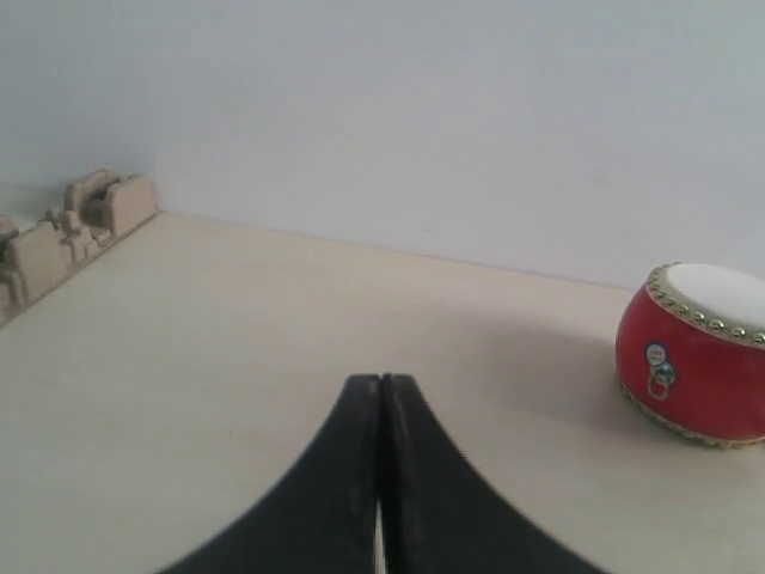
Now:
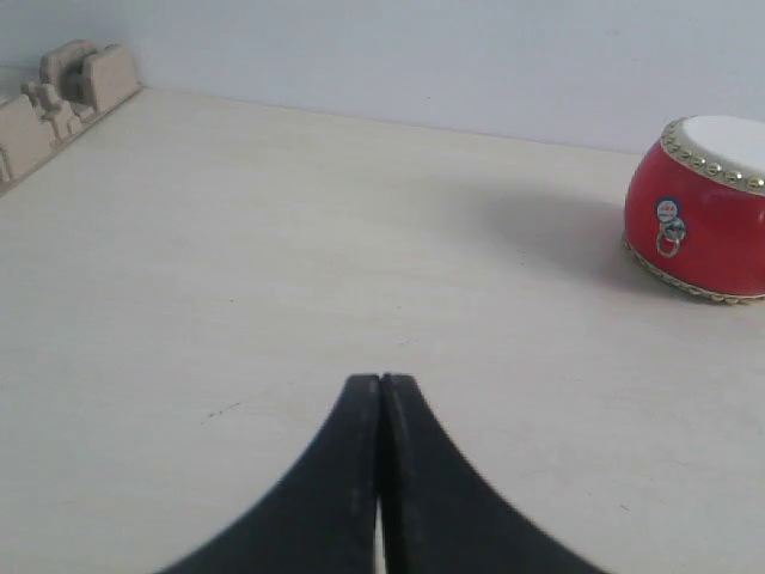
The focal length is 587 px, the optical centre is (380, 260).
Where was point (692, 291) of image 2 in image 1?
[686, 434]
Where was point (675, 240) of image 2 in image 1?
[665, 384]
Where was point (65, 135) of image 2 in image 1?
[81, 258]
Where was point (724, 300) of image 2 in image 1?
[718, 444]
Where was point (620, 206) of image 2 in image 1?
[612, 347]
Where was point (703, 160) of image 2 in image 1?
[687, 308]
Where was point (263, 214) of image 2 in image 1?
[265, 341]
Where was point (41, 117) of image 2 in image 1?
[60, 241]
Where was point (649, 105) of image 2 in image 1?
[636, 246]
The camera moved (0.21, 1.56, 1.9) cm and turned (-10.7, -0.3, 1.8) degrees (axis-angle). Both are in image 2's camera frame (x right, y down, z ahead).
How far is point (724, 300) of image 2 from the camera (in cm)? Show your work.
Match in image 1: (718, 444)
Lens distortion: small
Without the rotation = (718, 444) rotated by (10.7, 0.3, -1.8) degrees = (713, 319)
Disparity in y = 319 − 300 = 19 px
Pixels from centre = 319 − 260 = 59 px
Depth = (focal length × move down − pixels from centre × move ahead) / disparity = (587 × 1.56 − 59 × 1.9) / 19 = (915.72 − 112.1) / 19 = 803.62 / 19 = 42.3 cm
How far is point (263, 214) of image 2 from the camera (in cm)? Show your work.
Match in image 1: (265, 341)
Lens distortion: small
Without the rotation = (265, 341) rotated by (10.7, 0.3, -1.8) degrees = (270, 234)
Disparity in y = 234 − 214 = 20 px
Pixels from centre = 234 − 260 = -26 px
Depth = (focal length × move down − pixels from centre × move ahead) / disparity = (587 × 1.56 − (-26) × 1.9) / 20 = (915.72 − (-49.4)) / 20 = 965.12 / 20 = 48.3 cm
